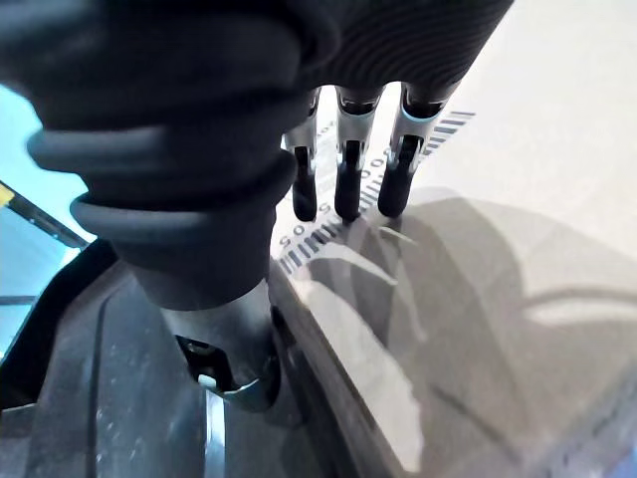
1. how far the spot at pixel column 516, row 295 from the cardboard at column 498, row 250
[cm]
approximately 1.8 centimetres
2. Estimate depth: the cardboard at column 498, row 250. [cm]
approximately 10.7 centimetres
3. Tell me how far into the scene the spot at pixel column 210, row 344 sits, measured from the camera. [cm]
approximately 7.3 centimetres
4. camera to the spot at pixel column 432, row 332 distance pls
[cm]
approximately 10.5 centimetres
